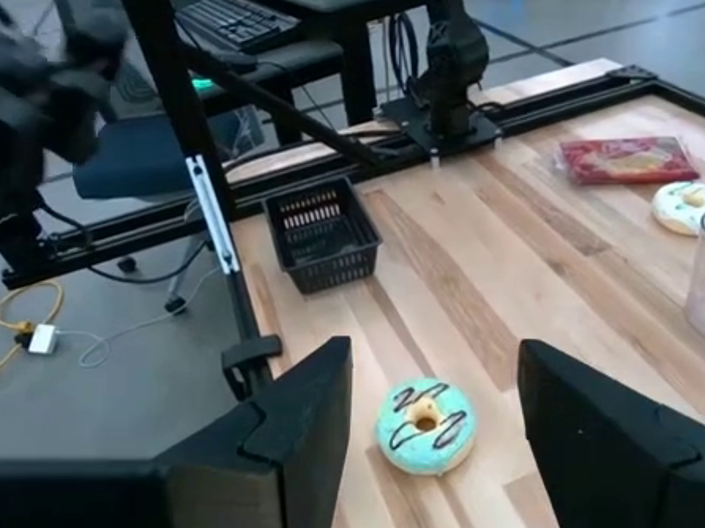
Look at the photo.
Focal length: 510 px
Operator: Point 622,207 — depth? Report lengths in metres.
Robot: 0.623 metres
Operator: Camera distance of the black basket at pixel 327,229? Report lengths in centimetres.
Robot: 67.0 centimetres
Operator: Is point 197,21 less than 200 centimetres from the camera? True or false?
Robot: true
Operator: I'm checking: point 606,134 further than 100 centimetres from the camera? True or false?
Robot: false
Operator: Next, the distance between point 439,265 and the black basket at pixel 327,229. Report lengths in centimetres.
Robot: 16.1 centimetres
